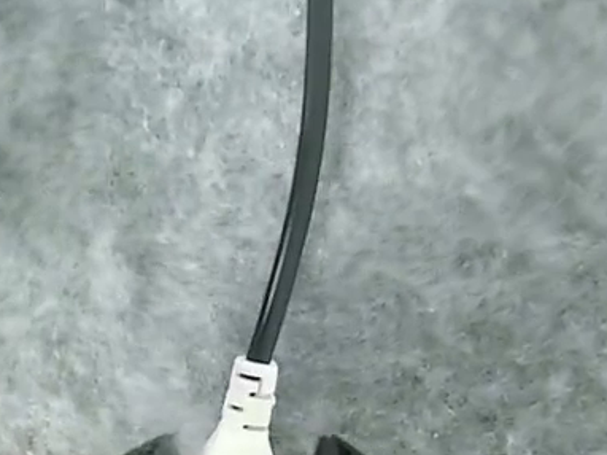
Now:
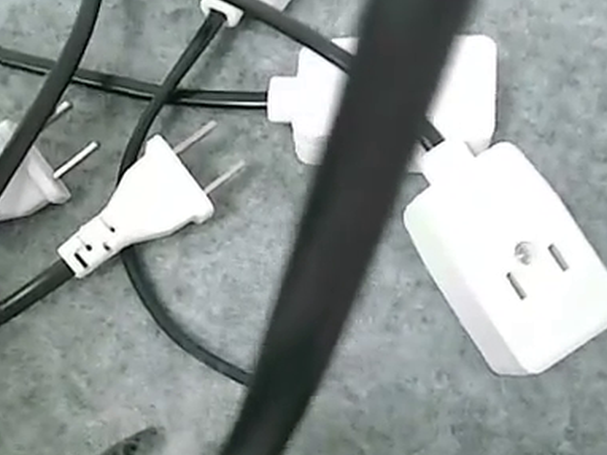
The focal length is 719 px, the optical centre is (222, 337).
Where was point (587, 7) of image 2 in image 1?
out of view
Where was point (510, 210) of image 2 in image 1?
out of view
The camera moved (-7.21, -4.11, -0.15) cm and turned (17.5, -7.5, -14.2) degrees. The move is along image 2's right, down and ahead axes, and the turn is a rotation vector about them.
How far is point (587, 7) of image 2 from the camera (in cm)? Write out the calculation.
Same point in image 1: out of view, so can't triangulate
Depth ≈ 20.4 cm
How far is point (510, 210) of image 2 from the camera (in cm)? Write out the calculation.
Same point in image 1: out of view, so can't triangulate
Depth ≈ 16.7 cm
